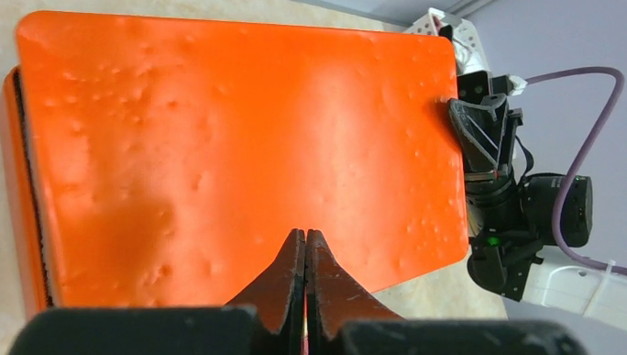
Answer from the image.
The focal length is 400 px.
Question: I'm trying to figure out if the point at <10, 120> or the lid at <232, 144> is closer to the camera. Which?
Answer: The lid at <232, 144>.

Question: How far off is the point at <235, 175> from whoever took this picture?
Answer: 23.1 centimeters.

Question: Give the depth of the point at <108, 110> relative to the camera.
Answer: 20.0 centimeters.

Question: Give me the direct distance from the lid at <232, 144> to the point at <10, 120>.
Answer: 16.7 centimeters.

